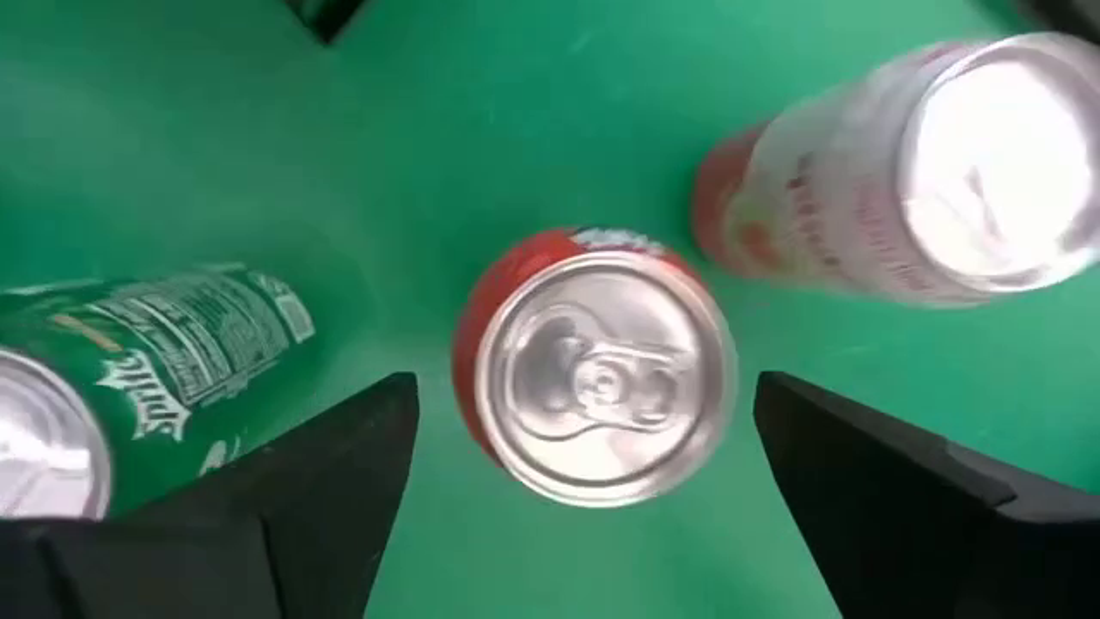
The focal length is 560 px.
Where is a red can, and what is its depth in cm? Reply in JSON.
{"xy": [593, 367], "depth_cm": 11.5}
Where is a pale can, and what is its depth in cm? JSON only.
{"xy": [911, 181], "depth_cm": 11.9}
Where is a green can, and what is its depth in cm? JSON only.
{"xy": [145, 361], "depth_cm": 11.8}
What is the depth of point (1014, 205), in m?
0.118
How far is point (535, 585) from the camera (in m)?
0.246
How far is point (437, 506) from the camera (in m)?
0.239
